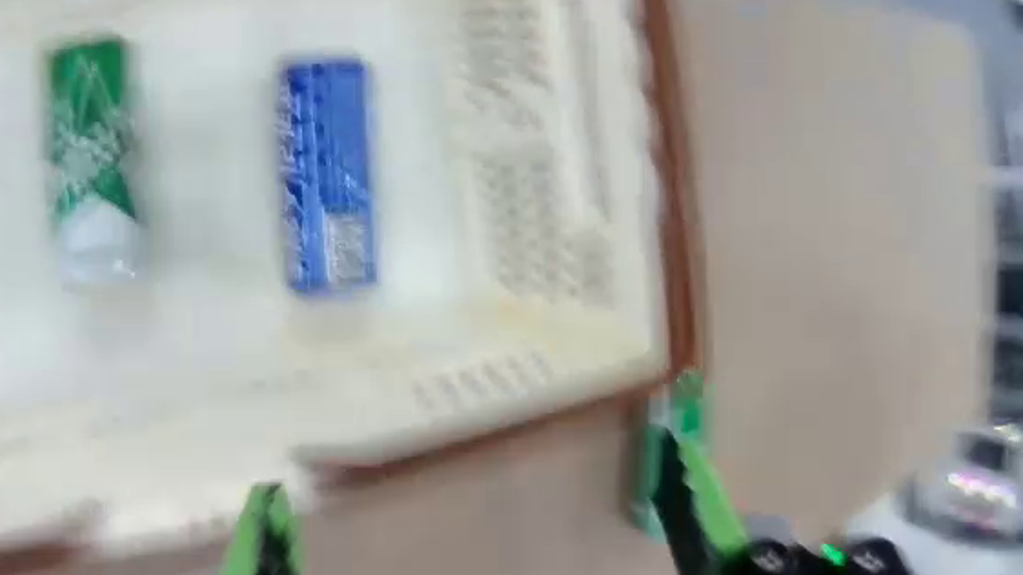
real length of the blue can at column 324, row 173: 0.137 meters
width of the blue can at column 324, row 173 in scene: 0.052 meters
